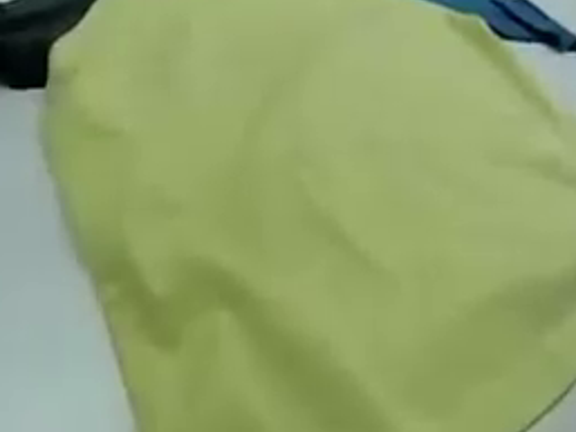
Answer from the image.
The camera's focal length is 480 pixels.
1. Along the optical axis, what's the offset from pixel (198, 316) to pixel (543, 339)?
1.0 inches
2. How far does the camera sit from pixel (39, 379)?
5.0 inches
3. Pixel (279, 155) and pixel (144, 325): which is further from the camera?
pixel (279, 155)
